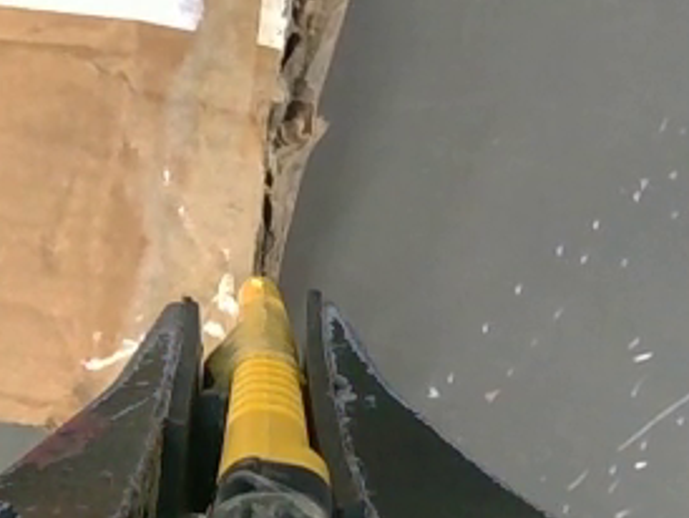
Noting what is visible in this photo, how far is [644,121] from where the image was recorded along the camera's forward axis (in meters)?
0.282

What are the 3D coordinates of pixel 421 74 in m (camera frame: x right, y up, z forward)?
(0.022, 0.053, 0.279)

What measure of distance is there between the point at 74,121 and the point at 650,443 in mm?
171

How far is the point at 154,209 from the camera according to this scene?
0.627 feet

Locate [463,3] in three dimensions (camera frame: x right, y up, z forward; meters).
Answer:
(0.034, 0.074, 0.284)

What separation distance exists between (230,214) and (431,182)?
96mm

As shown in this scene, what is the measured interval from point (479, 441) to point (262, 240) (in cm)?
9.9

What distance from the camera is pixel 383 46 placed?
28.0cm

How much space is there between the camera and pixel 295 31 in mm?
200

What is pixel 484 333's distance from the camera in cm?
26.9

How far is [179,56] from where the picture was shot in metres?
0.195

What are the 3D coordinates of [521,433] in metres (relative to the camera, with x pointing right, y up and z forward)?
(0.046, -0.045, 0.265)

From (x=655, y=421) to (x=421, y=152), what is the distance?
0.095 metres

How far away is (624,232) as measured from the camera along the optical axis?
276 mm

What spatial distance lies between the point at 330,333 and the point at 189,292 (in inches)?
2.76

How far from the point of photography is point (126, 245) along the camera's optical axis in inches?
7.54

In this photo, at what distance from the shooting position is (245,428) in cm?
10.6
